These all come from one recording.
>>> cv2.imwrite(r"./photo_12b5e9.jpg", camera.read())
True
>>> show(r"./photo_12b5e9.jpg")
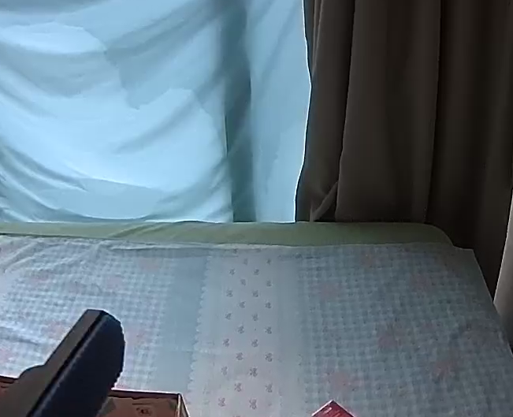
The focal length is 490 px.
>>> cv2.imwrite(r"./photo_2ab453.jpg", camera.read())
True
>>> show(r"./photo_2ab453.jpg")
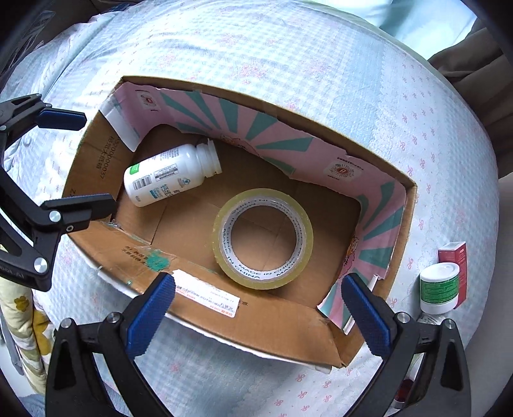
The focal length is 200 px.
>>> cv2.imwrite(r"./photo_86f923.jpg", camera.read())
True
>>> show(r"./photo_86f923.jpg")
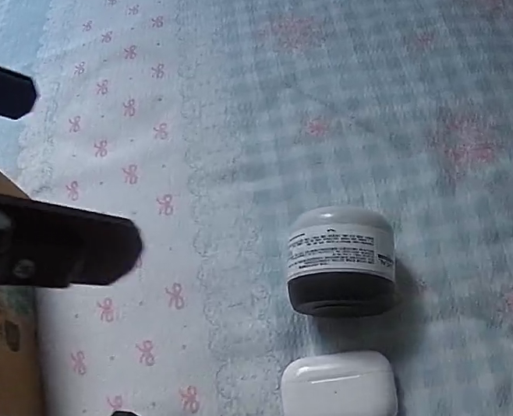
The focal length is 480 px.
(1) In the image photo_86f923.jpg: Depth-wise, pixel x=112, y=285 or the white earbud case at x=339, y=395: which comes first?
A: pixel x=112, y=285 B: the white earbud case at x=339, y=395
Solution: B: the white earbud case at x=339, y=395
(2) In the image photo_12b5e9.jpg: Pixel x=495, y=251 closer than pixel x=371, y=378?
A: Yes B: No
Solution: B: No
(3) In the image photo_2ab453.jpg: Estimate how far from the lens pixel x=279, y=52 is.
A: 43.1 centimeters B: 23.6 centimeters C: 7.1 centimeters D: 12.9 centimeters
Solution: B: 23.6 centimeters
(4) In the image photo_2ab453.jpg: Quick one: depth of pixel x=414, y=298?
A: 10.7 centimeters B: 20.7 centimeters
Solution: B: 20.7 centimeters
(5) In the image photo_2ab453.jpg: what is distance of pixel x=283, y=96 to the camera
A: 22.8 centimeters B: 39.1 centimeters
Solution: A: 22.8 centimeters
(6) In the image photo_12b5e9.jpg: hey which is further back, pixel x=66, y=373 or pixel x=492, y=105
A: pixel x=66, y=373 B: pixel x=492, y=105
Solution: B: pixel x=492, y=105
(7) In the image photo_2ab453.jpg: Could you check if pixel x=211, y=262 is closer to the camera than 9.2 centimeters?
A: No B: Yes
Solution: A: No
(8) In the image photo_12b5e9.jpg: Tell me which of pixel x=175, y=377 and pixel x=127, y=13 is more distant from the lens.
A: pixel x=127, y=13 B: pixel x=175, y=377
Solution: A: pixel x=127, y=13
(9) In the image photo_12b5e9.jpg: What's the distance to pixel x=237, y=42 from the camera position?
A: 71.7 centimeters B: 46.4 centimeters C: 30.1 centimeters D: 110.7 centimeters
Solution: D: 110.7 centimeters
